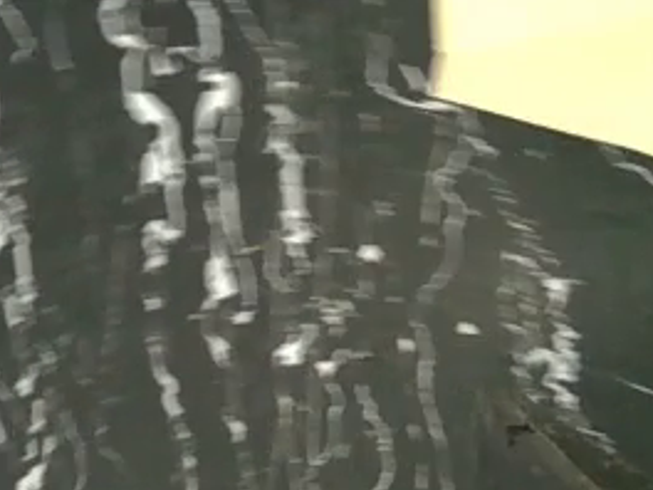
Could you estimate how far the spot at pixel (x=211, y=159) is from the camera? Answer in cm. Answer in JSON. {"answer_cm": 44.9}
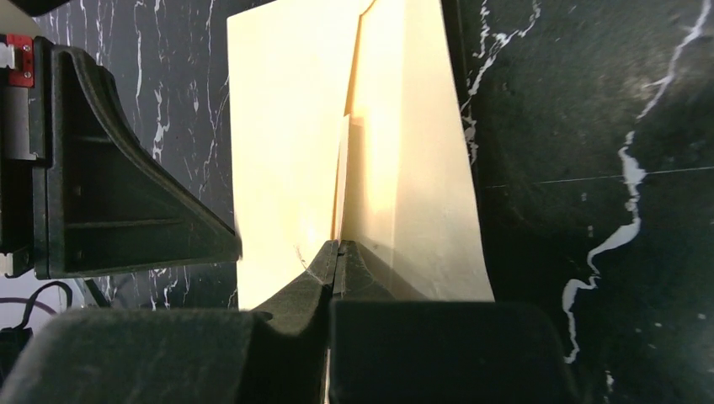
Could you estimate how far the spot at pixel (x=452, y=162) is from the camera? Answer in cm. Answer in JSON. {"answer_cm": 11.8}
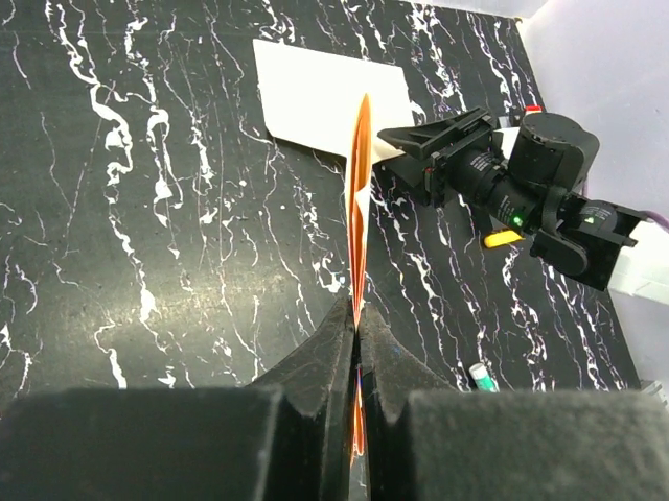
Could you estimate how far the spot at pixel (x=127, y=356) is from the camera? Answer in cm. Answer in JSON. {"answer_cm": 39.4}
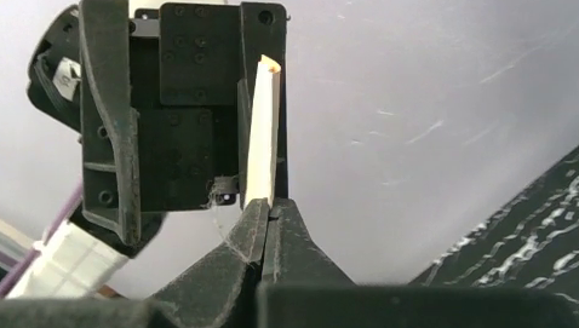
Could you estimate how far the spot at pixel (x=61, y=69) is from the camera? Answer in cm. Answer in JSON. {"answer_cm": 31.3}
